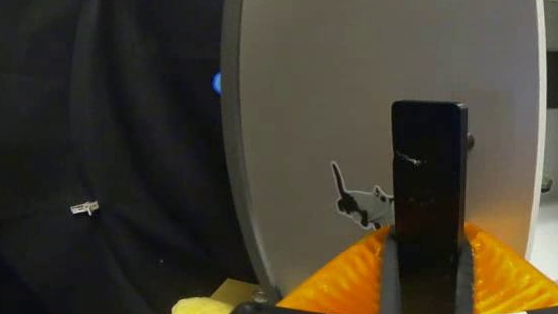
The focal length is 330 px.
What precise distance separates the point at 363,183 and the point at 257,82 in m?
0.137

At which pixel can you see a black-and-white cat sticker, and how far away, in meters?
(363, 202), 0.211 meters

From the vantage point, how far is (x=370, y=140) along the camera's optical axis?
0.191m

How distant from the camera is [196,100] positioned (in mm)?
754

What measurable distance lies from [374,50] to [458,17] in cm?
5.8

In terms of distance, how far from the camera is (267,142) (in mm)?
284

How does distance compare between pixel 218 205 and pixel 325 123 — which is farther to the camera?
pixel 218 205

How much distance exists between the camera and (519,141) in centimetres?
11.2

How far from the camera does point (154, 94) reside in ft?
2.587

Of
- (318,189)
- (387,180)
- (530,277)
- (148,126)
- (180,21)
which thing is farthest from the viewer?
(148,126)

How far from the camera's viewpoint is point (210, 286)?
3.167ft

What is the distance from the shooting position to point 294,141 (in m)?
0.255

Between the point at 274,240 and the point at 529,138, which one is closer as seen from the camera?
the point at 529,138

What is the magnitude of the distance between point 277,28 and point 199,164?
0.614 meters

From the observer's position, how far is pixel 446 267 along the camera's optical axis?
0.356ft

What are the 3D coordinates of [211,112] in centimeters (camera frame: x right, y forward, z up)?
(-16.3, 75.1, 10.8)

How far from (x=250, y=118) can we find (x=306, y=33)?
0.108 meters

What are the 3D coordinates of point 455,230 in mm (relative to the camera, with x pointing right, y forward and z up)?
(61, 103, -34)
